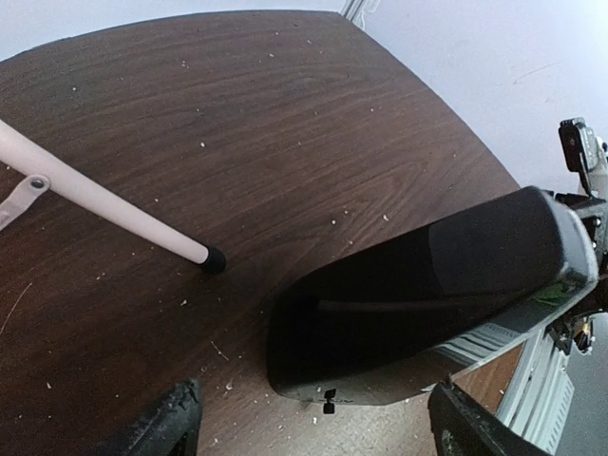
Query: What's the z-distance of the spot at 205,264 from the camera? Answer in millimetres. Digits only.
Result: 218
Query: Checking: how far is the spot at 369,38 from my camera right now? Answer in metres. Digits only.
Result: 0.607
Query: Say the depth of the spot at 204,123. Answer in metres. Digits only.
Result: 0.310
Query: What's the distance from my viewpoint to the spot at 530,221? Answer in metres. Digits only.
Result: 0.096
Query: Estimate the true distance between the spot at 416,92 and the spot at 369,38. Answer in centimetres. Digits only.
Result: 19.0
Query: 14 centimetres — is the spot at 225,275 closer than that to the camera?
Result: Nope
